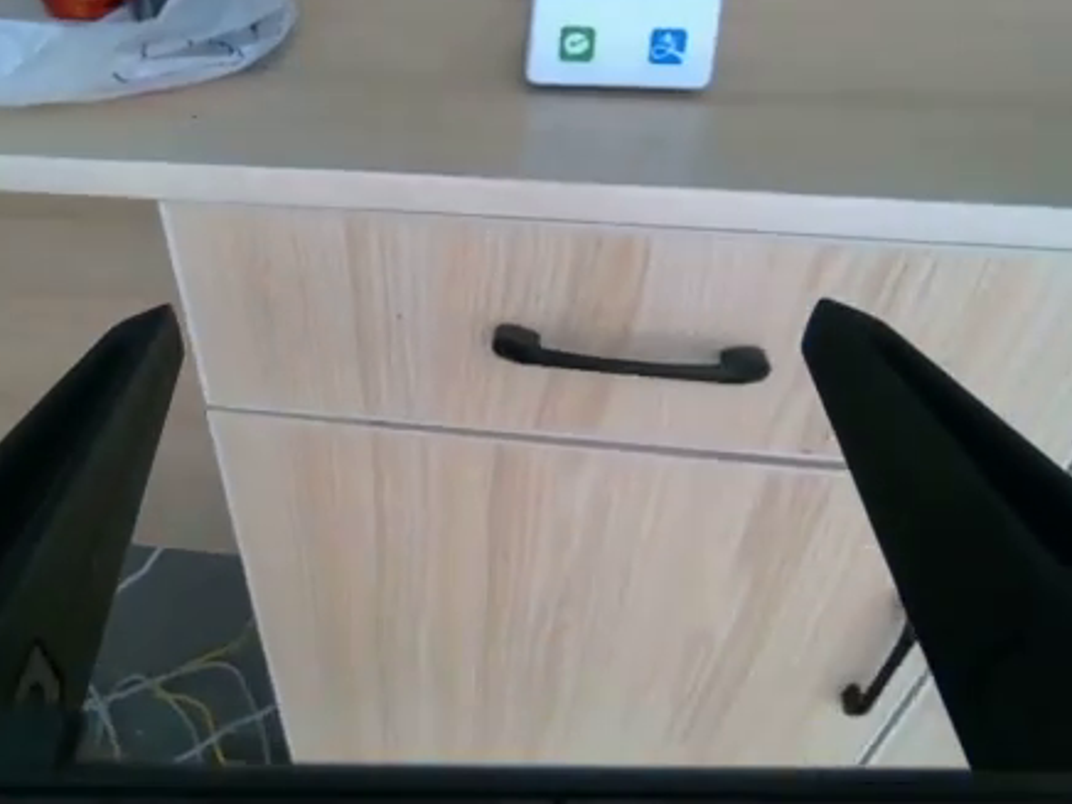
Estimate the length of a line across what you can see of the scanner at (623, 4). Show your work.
Real size ≈ 9.1 cm
Edges: (532, 4), (721, 4)
Size in the image = 721 − 532 = 189 px
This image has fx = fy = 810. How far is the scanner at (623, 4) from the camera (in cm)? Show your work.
Depth = focal length × real size / size in the image = 810 × 9.1 / 189 = 39.0 cm
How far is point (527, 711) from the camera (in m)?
0.578
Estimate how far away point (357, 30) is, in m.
0.490
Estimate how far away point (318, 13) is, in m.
0.517
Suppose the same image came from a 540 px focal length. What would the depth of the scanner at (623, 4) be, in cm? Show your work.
Depth = focal length × real size / size in the image = 540 × 9.1 / 189 = 26.0 cm
